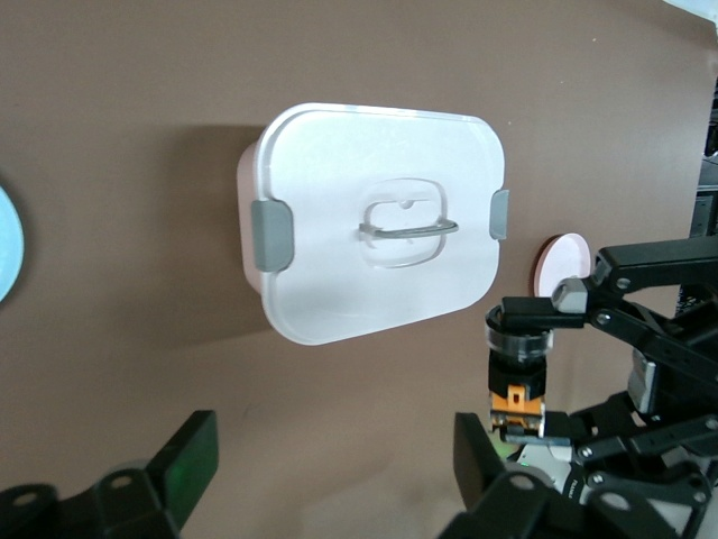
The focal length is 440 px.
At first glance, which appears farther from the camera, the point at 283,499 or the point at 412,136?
the point at 283,499

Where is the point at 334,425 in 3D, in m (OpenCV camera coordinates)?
(-0.043, 0.234, 0.675)

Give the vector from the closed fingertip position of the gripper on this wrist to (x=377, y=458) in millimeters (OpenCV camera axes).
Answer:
(36, 252, 576)

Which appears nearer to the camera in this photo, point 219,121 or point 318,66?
point 219,121

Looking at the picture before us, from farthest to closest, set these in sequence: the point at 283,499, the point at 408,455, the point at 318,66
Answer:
the point at 408,455, the point at 283,499, the point at 318,66

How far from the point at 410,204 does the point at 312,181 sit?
12.4 cm

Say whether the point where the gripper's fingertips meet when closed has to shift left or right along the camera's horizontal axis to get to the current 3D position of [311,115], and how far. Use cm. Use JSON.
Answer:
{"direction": "left", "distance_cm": 3.6}

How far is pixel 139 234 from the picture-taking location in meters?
0.476

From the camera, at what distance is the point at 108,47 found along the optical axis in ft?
1.406

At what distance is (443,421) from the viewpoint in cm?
81.9

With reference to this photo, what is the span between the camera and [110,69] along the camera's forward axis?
43.2 centimetres

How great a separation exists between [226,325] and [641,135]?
1036 mm

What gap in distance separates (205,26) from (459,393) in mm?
709

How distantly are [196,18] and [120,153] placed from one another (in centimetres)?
16.8

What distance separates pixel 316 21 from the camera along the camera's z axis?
0.539 metres

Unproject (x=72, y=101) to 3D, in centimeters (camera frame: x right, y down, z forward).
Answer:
(-28.3, -16.9, 42.1)

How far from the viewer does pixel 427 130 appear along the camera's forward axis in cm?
47.5

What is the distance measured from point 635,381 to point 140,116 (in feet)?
1.744

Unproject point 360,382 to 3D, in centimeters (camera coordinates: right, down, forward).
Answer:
(-0.3, 17.1, 68.8)

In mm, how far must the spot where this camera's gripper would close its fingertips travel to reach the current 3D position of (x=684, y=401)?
302

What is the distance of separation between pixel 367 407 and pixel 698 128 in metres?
1.197

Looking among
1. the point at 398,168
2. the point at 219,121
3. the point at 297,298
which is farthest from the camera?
the point at 219,121

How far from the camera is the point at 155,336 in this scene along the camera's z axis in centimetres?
50.4

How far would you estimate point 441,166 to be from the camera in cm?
49.6

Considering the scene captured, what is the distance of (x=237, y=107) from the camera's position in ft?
1.662

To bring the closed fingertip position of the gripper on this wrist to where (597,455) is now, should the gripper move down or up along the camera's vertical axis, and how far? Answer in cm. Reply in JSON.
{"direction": "down", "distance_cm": 9.0}

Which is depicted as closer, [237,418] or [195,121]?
[195,121]
